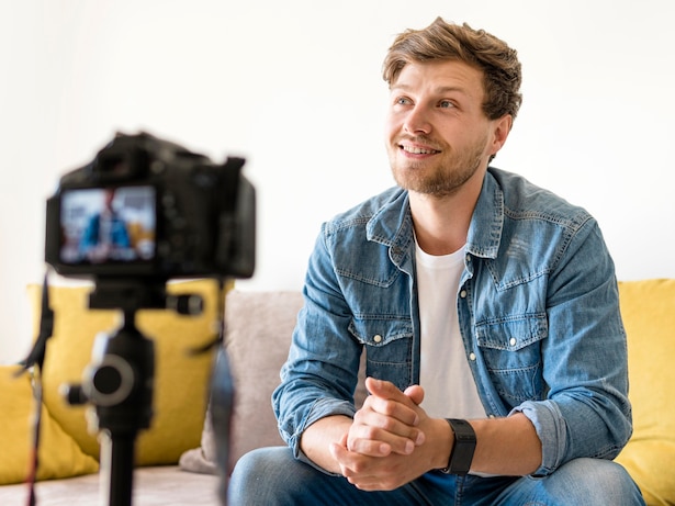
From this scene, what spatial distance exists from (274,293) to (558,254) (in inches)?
35.4

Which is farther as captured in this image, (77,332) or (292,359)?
(77,332)

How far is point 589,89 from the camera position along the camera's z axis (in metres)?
2.07

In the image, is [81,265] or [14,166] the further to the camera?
[14,166]

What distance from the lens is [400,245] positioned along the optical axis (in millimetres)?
1621

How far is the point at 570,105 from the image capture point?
2100 millimetres

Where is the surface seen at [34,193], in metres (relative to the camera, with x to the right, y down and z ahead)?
(-1.04, -0.20, 2.91)

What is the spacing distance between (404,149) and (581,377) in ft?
1.79

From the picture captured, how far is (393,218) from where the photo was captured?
167 cm

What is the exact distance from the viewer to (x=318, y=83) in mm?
2510

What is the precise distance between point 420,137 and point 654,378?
0.67m

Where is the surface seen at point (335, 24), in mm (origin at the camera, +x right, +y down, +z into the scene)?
(-6, -667, 2486)

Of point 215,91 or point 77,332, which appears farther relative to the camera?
point 215,91

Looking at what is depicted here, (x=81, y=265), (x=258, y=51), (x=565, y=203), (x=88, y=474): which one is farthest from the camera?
(x=258, y=51)

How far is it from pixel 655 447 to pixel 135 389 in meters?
1.22

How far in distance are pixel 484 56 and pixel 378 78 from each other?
77 centimetres

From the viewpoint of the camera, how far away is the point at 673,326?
172cm

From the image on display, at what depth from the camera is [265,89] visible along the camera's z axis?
103 inches

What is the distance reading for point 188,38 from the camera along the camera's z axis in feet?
9.07

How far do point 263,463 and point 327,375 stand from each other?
0.72 ft

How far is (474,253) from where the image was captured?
1.55 metres

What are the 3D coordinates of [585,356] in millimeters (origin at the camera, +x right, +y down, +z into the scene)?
(411, 171, 1411)

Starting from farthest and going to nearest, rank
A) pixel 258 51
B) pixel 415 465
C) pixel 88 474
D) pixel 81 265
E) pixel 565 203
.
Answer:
pixel 258 51 > pixel 88 474 > pixel 565 203 > pixel 415 465 > pixel 81 265
